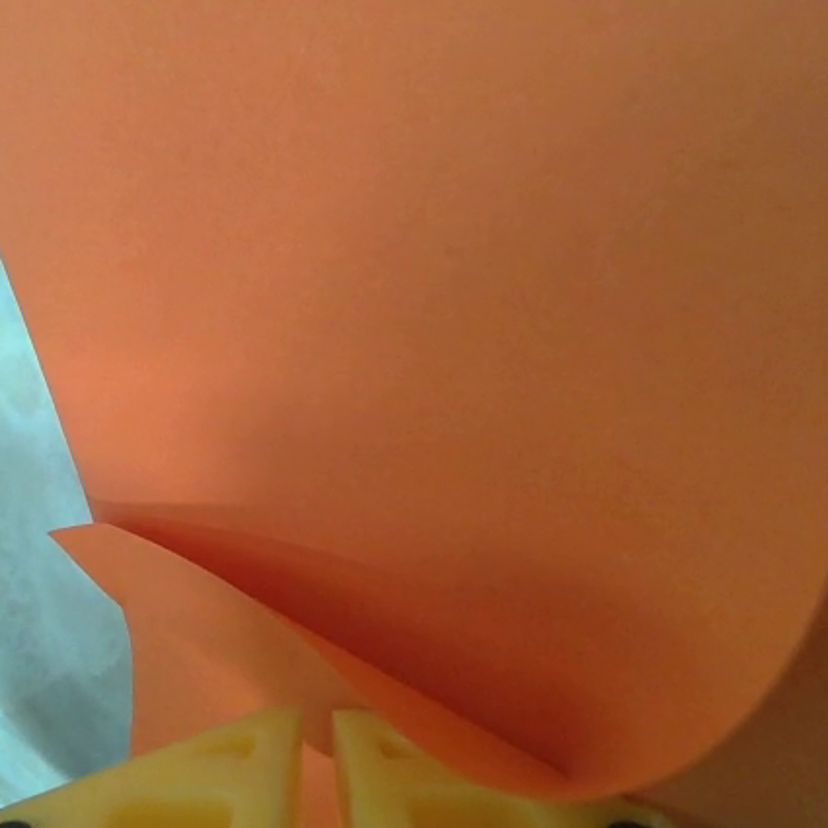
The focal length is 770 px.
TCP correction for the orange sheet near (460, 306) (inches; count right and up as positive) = +0.4, +2.2
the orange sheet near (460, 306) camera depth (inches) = 2.3
